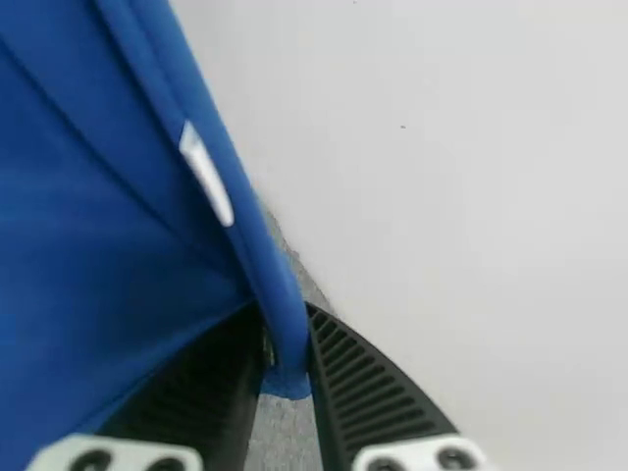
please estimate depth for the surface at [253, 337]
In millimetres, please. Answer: 115 mm
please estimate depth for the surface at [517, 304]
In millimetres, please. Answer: 395 mm
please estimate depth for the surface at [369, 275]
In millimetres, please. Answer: 435 mm
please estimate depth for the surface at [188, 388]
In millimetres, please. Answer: 92 mm
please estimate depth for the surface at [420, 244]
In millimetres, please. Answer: 408 mm
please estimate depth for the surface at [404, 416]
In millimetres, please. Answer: 87 mm
